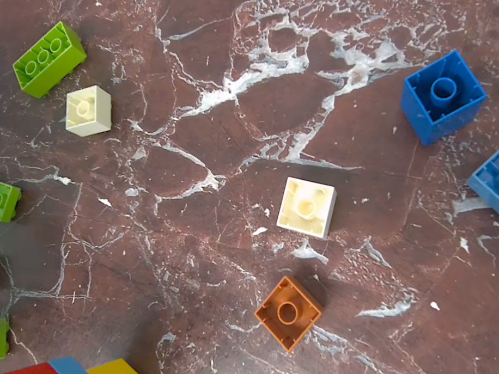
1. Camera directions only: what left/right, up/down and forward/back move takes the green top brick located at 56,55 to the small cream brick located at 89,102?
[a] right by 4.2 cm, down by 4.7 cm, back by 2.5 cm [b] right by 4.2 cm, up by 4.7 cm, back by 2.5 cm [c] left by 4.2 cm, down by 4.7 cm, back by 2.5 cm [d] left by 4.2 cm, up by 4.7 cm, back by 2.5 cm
a
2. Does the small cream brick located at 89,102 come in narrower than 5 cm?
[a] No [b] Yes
b
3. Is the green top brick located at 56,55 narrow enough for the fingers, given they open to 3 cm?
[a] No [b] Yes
a
